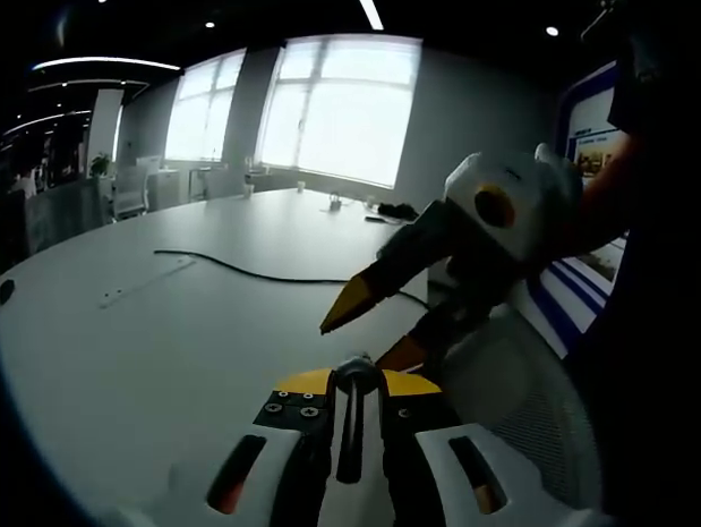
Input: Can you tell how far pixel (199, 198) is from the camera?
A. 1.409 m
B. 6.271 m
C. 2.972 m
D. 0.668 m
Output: C. 2.972 m
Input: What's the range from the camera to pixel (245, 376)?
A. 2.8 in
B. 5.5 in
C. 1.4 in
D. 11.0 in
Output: D. 11.0 in
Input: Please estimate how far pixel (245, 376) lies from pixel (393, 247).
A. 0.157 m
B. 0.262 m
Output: B. 0.262 m
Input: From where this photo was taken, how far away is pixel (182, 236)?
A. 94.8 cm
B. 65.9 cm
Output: B. 65.9 cm
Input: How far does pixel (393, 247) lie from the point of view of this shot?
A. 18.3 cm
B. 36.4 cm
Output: A. 18.3 cm
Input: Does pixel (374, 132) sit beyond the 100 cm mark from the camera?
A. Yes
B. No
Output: A. Yes
